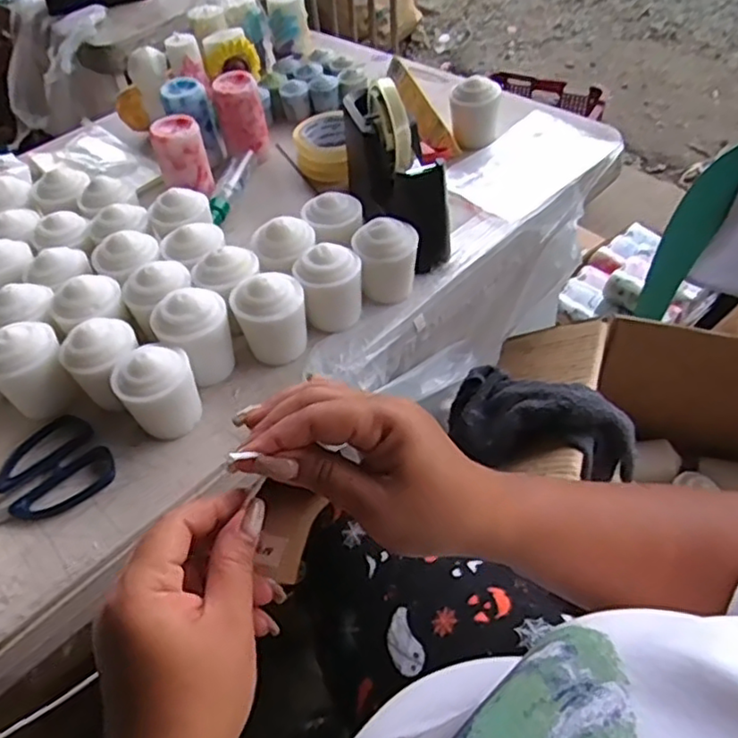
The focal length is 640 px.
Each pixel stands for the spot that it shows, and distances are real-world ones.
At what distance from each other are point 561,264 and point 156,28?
0.885m

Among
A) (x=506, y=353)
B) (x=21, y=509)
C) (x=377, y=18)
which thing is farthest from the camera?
(x=377, y=18)

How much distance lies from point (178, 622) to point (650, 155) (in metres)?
2.366

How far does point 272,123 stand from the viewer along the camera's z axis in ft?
2.766

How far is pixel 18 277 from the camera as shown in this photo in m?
0.581

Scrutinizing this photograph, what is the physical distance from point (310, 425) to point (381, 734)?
207 millimetres

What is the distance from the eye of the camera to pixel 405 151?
58.3 centimetres

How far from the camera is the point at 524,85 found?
6.316ft

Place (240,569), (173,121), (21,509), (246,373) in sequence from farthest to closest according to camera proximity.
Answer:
(173,121) → (246,373) → (21,509) → (240,569)

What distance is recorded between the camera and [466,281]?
0.624 m

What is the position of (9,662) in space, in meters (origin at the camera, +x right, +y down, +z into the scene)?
(-0.233, 0.191, 0.414)

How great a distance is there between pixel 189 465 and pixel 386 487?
0.806 ft

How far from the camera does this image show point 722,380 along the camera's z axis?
0.745 meters

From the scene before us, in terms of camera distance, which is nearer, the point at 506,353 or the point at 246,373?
the point at 246,373

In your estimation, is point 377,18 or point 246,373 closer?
point 246,373

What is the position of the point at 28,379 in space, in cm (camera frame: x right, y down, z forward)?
(-26.4, 0.8, 49.3)

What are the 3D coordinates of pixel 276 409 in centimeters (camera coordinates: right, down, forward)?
(-4.6, 2.0, 31.4)

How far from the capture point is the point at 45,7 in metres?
1.178

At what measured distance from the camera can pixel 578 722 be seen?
0.239 m

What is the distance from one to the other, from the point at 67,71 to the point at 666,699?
1245mm

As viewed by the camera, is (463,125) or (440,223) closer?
(440,223)

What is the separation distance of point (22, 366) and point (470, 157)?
52.0cm

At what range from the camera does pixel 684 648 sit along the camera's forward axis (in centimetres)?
24.0
